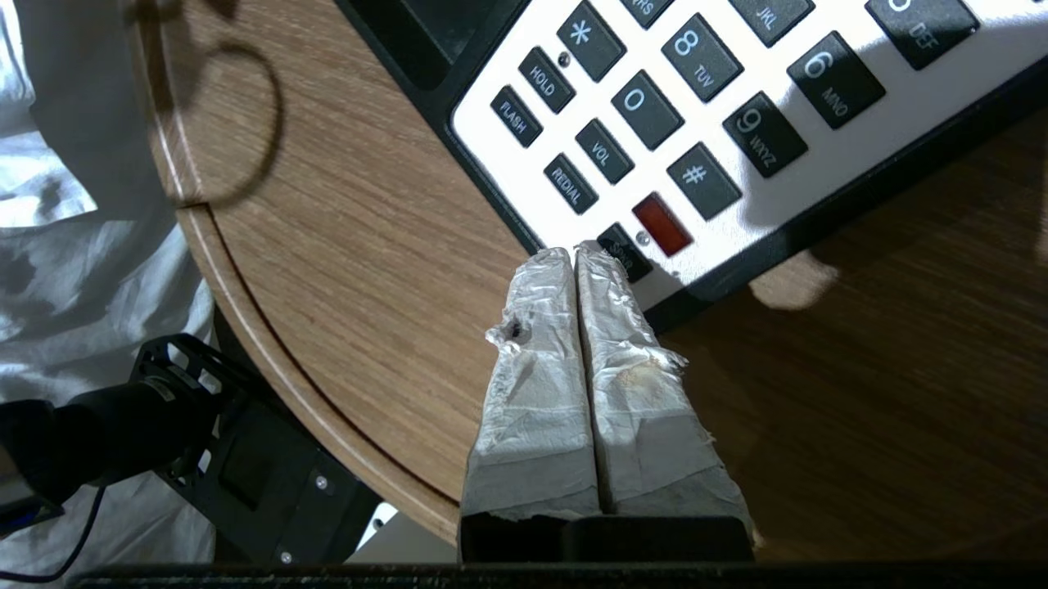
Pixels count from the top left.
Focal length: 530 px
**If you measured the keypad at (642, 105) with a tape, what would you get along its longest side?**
1.5 centimeters

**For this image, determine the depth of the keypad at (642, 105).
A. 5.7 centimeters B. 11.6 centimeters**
B. 11.6 centimeters

